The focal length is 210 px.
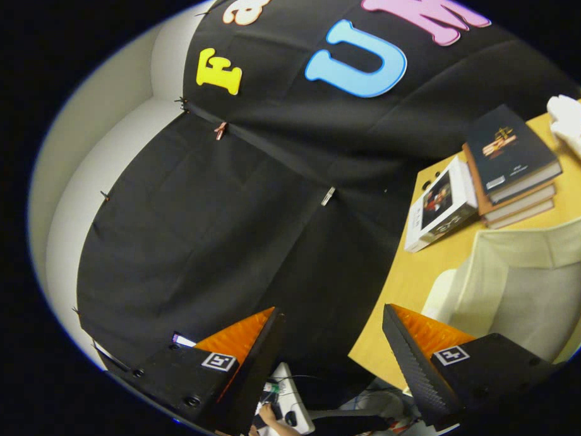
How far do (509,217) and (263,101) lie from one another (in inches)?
39.66

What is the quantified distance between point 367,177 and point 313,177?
280 mm

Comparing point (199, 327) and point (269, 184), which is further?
point (269, 184)

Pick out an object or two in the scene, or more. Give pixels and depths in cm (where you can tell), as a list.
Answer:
- white book (443,206): 36.9 cm
- storage box (530,287)
- white plush toy (580,137)
- counter (408,273): 51.2 cm

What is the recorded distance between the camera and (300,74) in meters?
0.60

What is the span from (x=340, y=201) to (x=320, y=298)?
21.69 inches

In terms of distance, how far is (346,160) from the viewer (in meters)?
0.88

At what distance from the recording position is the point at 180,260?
80.3 cm

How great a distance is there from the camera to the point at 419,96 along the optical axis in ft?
1.48

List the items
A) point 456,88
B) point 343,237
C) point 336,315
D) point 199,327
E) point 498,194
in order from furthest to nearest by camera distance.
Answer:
point 343,237, point 336,315, point 199,327, point 456,88, point 498,194

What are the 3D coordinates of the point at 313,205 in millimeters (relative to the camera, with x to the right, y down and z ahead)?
(110, -72, 995)

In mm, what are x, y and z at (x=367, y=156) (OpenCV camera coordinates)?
(314, -304, 799)

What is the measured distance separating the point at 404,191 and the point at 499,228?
611 mm

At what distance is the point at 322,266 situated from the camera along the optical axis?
902 mm

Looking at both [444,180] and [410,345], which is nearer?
[410,345]

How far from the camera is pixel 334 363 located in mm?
746

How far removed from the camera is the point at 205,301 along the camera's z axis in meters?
0.76

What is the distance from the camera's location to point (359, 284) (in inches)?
35.06
